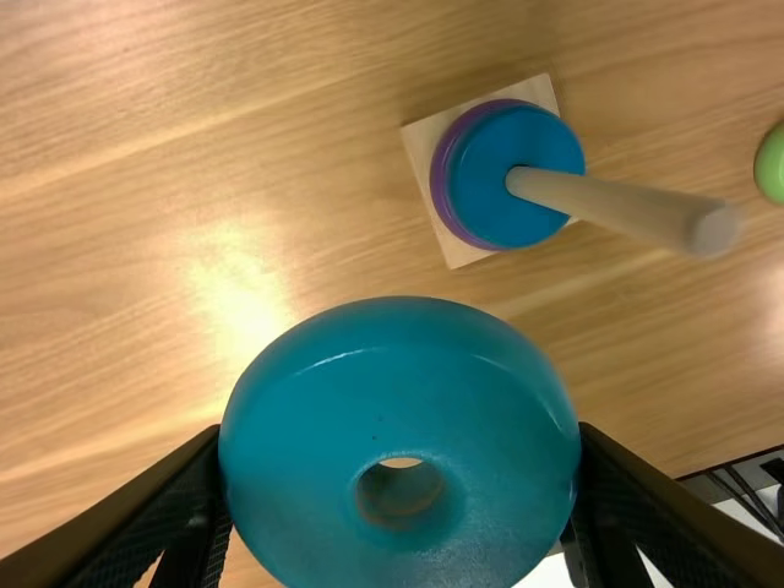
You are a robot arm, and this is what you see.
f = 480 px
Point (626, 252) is zero centimetres above the work surface.
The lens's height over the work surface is twenty-eight centimetres.
